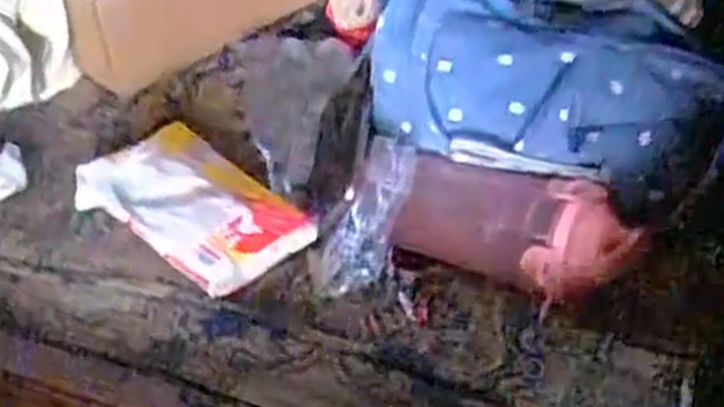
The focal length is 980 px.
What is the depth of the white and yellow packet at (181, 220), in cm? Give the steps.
Opposite edges: (75, 169), (317, 234)
Physical size ≈ 18.9 cm
Size in the image = √((317 - 75)² + (234 - 169)²) = 251 px
Depth = focal length × physical size / size in the image = 980 × 18.9 / 251 = 73.8 cm
